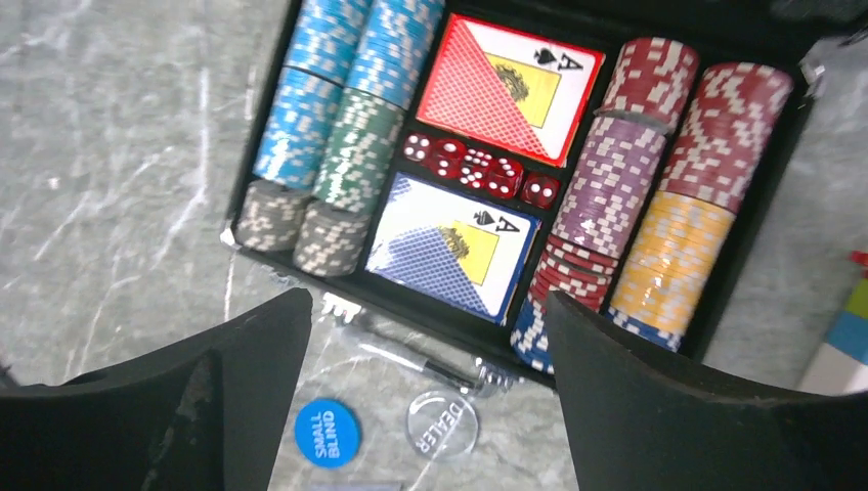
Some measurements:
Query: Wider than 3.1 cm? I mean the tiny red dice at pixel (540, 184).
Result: Nope.
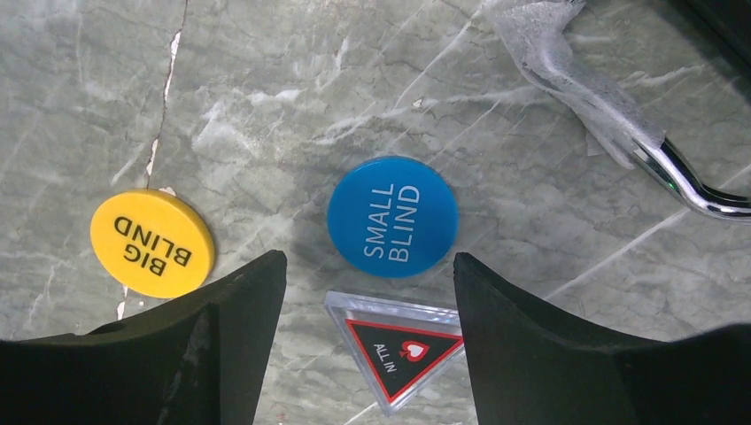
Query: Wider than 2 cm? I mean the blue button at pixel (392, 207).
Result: Yep.
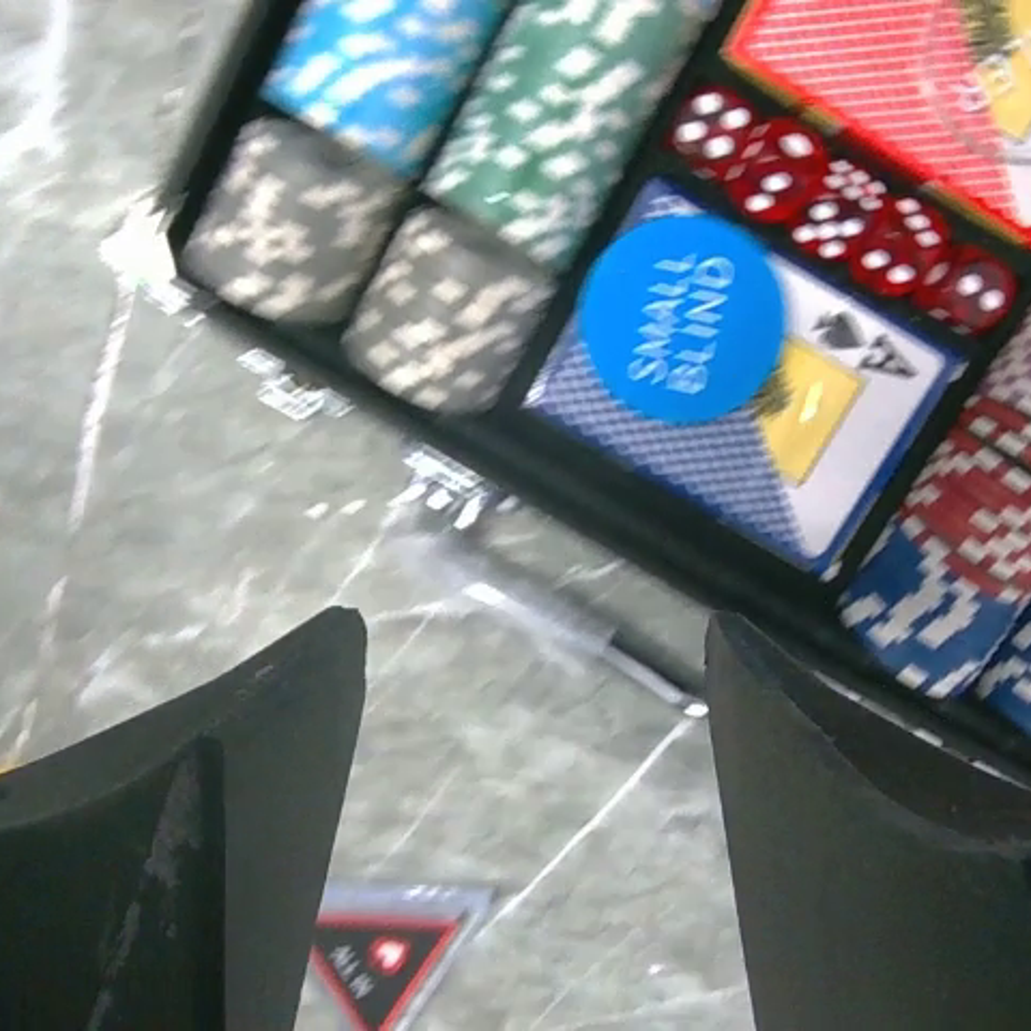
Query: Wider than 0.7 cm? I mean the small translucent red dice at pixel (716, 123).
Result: Yep.
